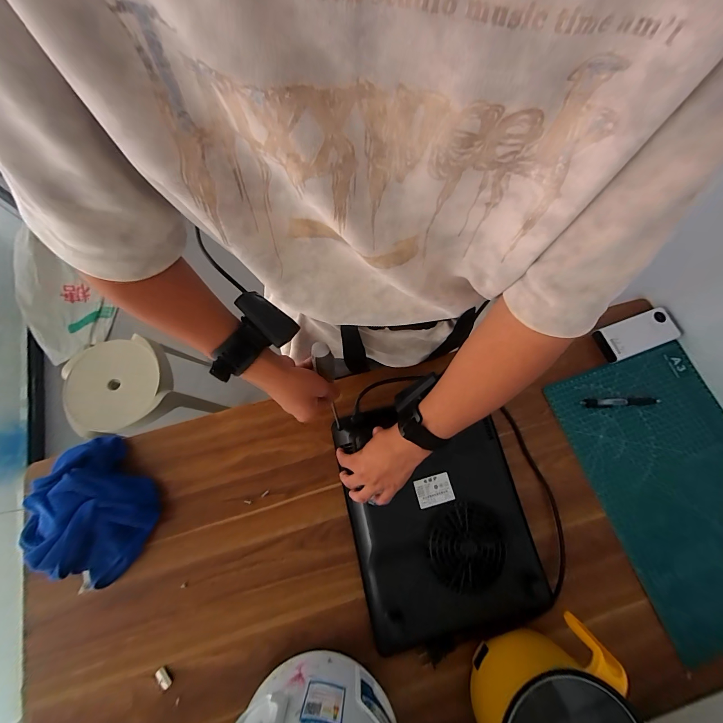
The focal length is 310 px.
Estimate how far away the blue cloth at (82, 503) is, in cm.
48.7
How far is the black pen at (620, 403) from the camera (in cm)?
58.0
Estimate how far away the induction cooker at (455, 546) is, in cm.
49.3
